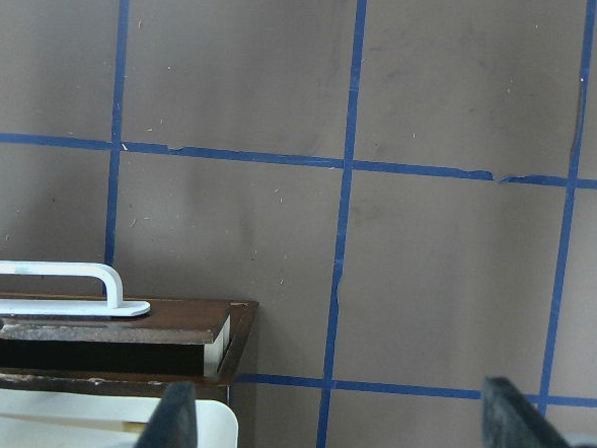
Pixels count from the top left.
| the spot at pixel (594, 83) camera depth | 0.487 metres. |
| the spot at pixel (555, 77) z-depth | 0.486 metres. |
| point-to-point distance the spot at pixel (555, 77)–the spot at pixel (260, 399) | 0.463 metres. |
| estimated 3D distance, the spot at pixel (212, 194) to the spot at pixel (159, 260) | 0.091 metres. |
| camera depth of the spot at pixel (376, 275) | 0.504 metres. |
